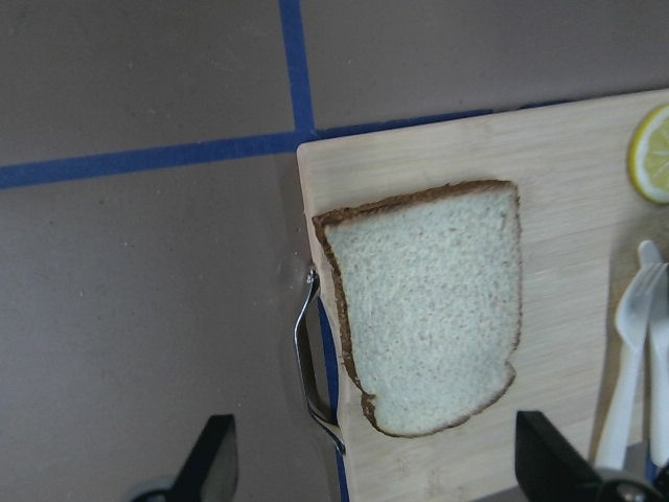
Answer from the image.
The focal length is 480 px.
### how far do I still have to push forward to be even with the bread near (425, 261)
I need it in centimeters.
9.8

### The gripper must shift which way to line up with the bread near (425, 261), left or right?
right

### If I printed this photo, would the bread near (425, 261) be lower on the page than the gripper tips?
no

